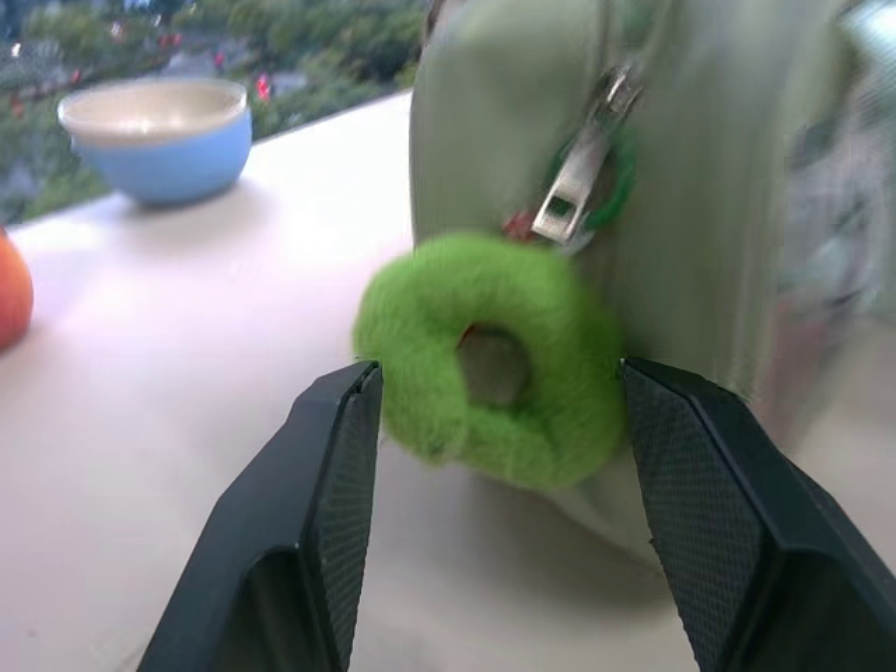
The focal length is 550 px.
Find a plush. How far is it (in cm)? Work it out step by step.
Location: (462, 280)
Endpoints: (467, 464), (522, 245)
Span in the image = √((522 - 467)² + (464 - 245)²) = 226 px
True span ≈ 4.6 cm
Depth = focal length · true span / span in the image = 550 · 4.6 / 226 = 11.2 cm
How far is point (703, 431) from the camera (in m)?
0.071
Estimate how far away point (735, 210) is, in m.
0.091
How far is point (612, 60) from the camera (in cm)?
10.9
